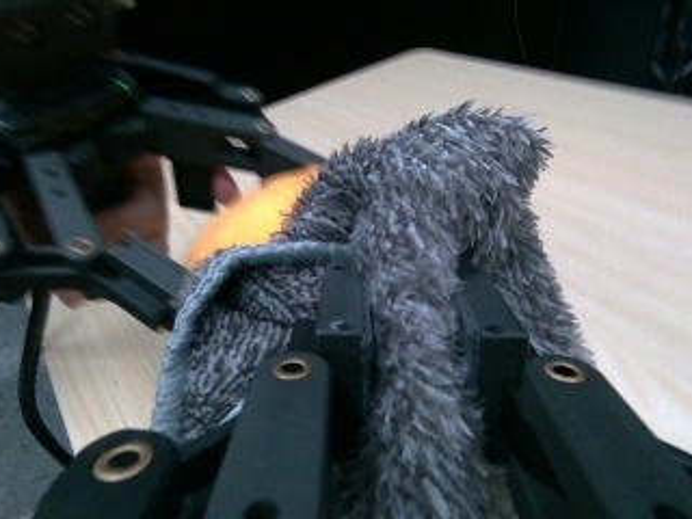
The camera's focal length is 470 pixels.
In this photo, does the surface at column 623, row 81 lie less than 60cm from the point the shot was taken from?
No.
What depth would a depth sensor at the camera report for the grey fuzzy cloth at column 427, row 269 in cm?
8.4cm.
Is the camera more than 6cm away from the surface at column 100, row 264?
Yes.
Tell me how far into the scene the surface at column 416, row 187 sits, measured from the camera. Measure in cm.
9.2cm.
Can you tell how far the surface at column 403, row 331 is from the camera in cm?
7.8cm.
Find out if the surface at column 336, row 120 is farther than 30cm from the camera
Yes.
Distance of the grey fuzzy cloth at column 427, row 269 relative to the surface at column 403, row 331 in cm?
1.3cm.
